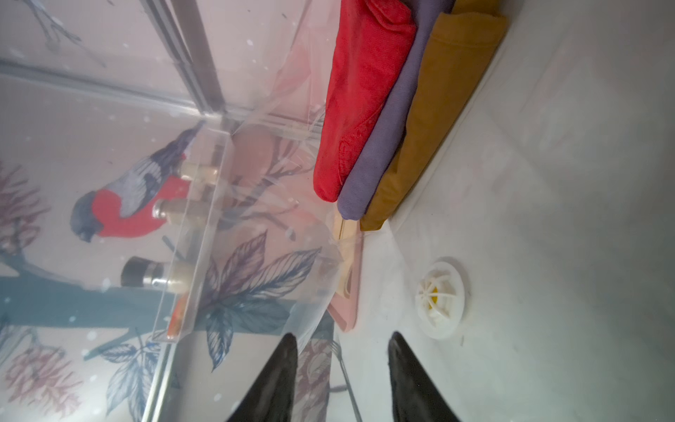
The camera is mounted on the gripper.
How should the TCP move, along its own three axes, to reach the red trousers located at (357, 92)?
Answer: Move 1.7 cm to the right, 7.9 cm up and 20.3 cm forward.
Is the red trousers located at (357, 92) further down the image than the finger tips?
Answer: No.
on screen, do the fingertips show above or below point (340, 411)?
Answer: The fingertips appear above point (340, 411) in the photo.
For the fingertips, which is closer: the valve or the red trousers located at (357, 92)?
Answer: The valve is closer.
